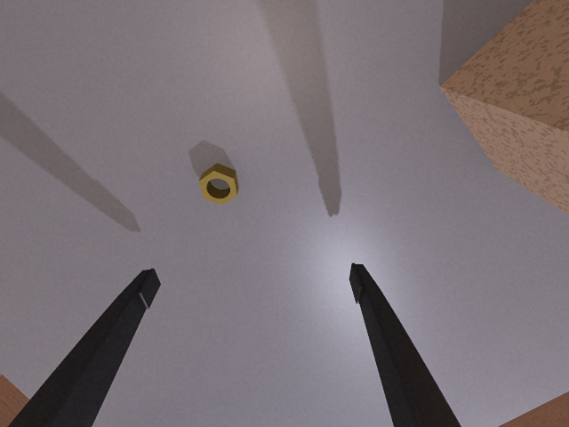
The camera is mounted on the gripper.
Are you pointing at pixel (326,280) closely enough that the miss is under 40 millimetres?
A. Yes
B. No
B
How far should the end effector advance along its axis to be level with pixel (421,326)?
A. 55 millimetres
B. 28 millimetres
B
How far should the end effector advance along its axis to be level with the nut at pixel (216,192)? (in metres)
0.014 metres
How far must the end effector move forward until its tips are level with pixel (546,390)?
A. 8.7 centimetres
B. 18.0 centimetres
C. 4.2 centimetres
C
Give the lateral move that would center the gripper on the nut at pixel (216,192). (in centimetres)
left 1.7 centimetres
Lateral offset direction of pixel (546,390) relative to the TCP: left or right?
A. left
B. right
B
